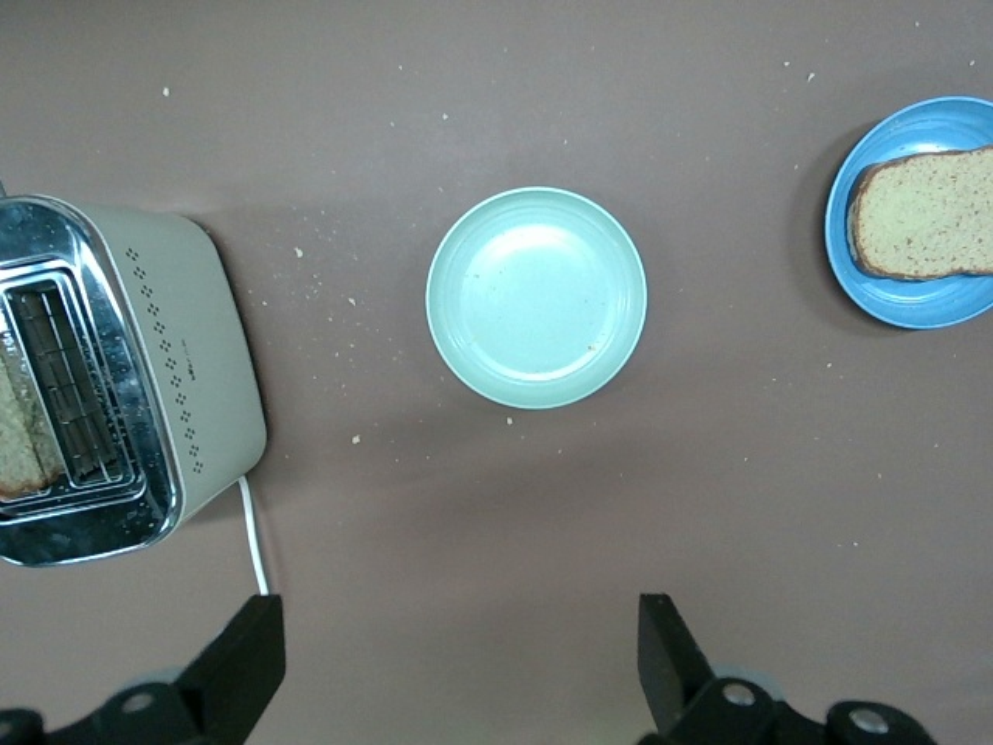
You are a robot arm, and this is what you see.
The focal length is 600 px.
In the wrist camera image, does the plate near (536, 280) need to be moved right or left to be at the toaster near (132, 419)?
Answer:
left
In the wrist camera image, does the bread slice near (922, 208) need to be moved right or left to be at the plate near (536, 280)?
Answer:
left
Estimate the width of the plate near (536, 280): is it above 10 cm?
Answer:
yes
